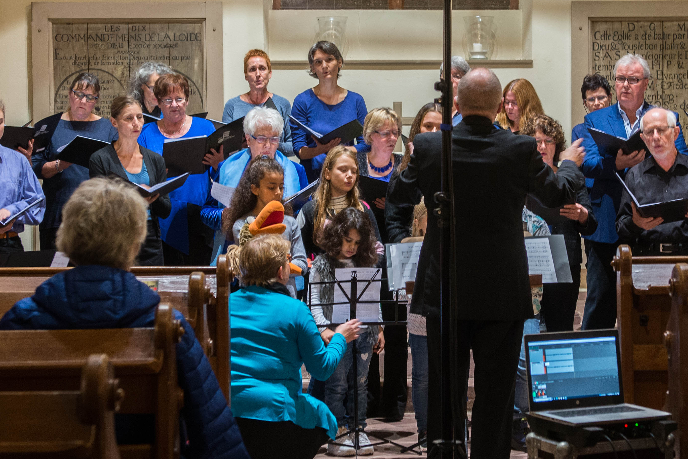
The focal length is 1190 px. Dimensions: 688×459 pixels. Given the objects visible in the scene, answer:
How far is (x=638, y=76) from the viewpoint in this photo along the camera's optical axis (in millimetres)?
6212

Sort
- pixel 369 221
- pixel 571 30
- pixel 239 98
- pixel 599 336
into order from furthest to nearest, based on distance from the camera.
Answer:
pixel 571 30 → pixel 239 98 → pixel 369 221 → pixel 599 336

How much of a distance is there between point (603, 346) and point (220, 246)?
101 inches

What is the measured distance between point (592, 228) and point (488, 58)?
3772 mm

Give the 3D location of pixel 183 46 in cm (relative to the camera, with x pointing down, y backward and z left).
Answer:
(-143, -934, 125)

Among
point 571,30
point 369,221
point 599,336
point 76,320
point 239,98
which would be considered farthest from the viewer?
point 571,30

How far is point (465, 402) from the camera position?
169 inches

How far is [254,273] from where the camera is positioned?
471 cm

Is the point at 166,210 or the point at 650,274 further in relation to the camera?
the point at 166,210

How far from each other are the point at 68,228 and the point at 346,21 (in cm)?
661

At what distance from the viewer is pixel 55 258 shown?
16.6 feet

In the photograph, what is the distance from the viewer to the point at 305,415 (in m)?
4.74

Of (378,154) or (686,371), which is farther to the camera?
(378,154)

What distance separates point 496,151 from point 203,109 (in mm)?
5407

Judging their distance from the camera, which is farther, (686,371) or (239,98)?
(239,98)

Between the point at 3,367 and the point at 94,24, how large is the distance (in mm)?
7142

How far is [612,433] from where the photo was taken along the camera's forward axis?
3.24 metres

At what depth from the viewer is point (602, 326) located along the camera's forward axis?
5804 millimetres

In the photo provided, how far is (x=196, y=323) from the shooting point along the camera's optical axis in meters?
3.51

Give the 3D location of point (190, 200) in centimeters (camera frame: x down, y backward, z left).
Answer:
(-15, -630, 80)

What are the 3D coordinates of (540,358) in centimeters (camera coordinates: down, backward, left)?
(39, -355, -59)

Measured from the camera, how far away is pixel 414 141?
4274 millimetres

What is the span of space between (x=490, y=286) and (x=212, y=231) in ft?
8.27
